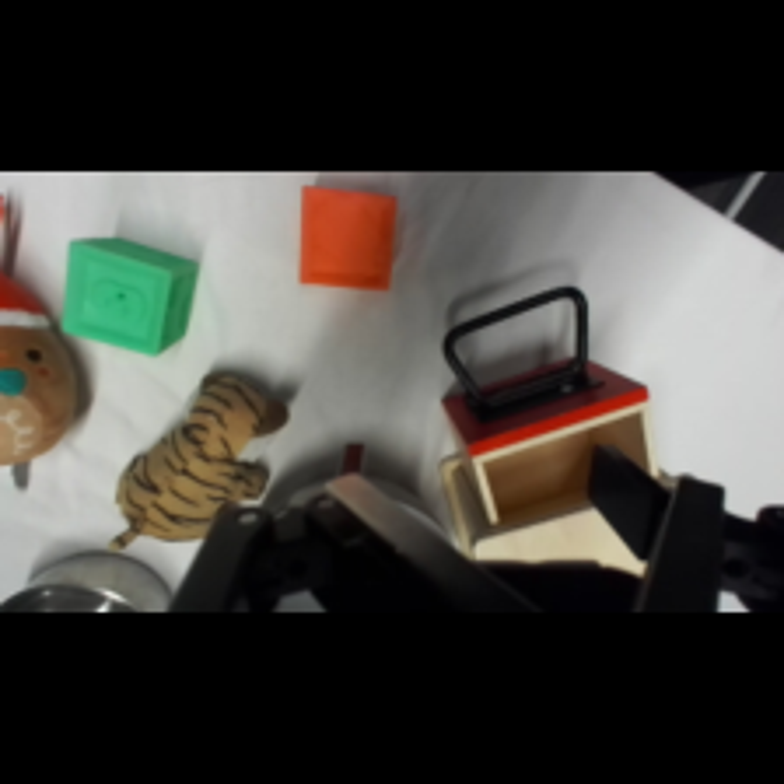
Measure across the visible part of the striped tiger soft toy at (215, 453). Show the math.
Real size ≈ 13.2 cm
Edge pixels: (139, 538), (271, 393)
Size in pixels = √((271 - 139)² + (538 - 393)²) = 196 px
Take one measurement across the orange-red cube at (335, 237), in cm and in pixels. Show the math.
Real size ≈ 5.4 cm
Edge pixels: (302, 235), (393, 242)
Size in pixels = √((393 - 302)² + (242 - 235)²) = 91 px
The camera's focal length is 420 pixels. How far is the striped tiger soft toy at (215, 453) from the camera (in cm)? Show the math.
Depth = focal length × real size / size in pixels = 420 × 13.2 / 196 = 28.3 cm
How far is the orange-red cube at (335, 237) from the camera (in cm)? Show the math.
Depth = focal length × real size / size in pixels = 420 × 5.4 / 91 = 24.9 cm
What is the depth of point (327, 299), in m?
0.312
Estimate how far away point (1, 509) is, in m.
0.344
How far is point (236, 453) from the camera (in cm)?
28.9
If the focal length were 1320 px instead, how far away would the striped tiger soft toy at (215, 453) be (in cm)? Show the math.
Depth = focal length × real size / size in pixels = 1320 × 13.2 / 196 = 88.9 cm
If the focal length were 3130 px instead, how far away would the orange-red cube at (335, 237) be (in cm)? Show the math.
Depth = focal length × real size / size in pixels = 3130 × 5.4 / 91 = 185.7 cm
